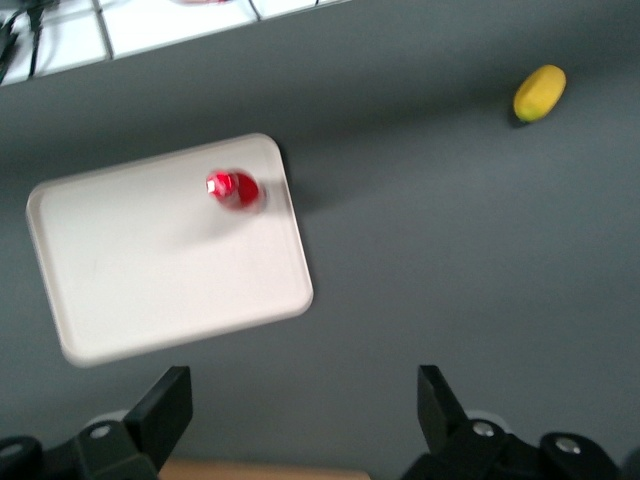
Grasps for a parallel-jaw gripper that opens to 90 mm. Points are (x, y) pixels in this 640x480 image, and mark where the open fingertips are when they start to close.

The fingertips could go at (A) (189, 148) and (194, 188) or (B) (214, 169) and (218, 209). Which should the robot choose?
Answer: B

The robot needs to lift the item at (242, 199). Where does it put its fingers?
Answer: [[230, 164], [236, 209]]

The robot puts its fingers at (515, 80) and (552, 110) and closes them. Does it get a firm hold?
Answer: Yes

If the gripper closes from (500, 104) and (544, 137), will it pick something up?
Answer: No

